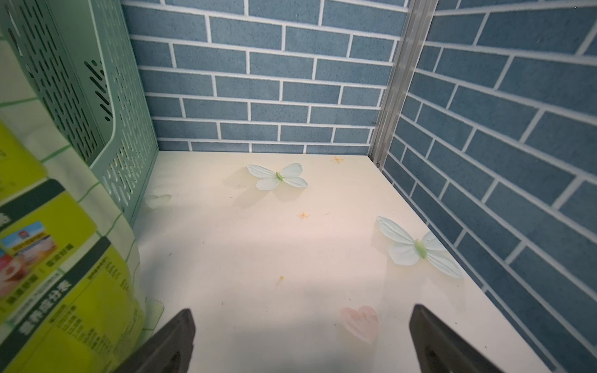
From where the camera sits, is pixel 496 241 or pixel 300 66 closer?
pixel 496 241

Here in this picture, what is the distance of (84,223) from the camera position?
0.392ft

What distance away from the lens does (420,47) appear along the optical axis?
41.0 centimetres

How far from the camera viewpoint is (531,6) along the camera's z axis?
0.876 feet

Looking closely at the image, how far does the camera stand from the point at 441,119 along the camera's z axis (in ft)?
1.303

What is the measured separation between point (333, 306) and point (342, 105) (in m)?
0.365

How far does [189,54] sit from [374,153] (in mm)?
416

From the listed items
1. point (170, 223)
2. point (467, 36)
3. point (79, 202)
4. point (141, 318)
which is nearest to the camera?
point (79, 202)

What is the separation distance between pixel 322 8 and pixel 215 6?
175mm

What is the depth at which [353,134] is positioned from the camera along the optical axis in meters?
0.493

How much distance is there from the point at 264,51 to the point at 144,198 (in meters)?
0.305

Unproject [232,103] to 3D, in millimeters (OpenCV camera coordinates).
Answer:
(-133, -155, 442)

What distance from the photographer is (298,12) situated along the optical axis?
1.228 feet

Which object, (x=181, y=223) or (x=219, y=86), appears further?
(x=219, y=86)

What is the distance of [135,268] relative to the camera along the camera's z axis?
0.161 m

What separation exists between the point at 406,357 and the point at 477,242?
0.226 meters

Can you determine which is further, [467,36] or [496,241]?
[467,36]

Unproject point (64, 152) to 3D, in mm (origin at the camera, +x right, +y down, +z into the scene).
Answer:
(-125, -17, 116)

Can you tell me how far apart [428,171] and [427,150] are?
38mm

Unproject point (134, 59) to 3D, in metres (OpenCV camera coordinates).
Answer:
(-0.259, -0.187, 0.346)

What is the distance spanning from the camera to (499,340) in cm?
21.1

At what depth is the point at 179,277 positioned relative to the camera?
22.5 centimetres

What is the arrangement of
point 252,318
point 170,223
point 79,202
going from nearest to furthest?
point 79,202
point 252,318
point 170,223
